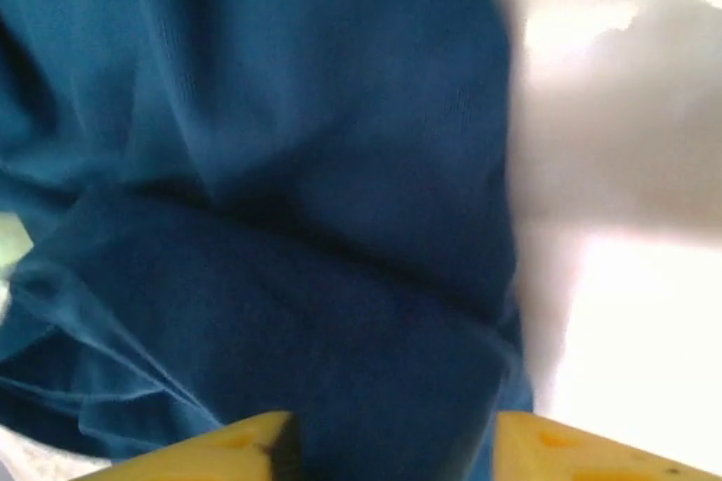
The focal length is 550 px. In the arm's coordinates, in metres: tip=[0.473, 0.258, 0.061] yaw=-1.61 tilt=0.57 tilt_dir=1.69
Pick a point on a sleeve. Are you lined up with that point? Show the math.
Sleeve: pixel (365, 365)
Going straight down, the gripper lands at: (437, 383)
Error right in the image ≈ -0.013 m
Error up in the image ≈ 0.000 m
Image right, in the arm's axes = (cos(yaw), sin(yaw)) = (cos(-1.61), sin(-1.61)) = (-0.039, -0.999)
Image up, in the arm's axes = (-sin(yaw), cos(yaw)) = (0.999, -0.039)
Move = error right × image right + error up × image up = -0.013 × (-0.039, -0.999) + 0.000 × (0.999, -0.039) = (0.001, 0.013) m
New position = tip + move = (0.473, 0.258) + (0.001, 0.013) = (0.474, 0.271) m
Distance to move = √(0.001² + 0.013²) = 0.013 m
Lined up (within 0.02 m)? 0.013 < 0.02, so yes
